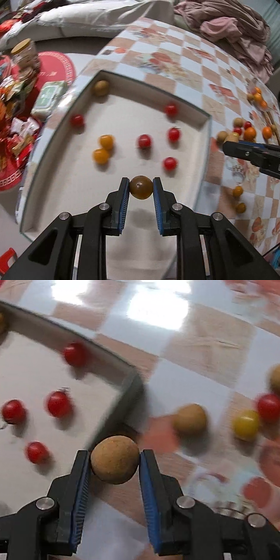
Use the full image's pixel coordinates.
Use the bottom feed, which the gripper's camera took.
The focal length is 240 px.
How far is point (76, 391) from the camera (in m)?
0.210
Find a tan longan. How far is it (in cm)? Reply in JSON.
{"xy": [114, 459], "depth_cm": 11.1}
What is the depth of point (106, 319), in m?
0.222
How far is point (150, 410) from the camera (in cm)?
18.9
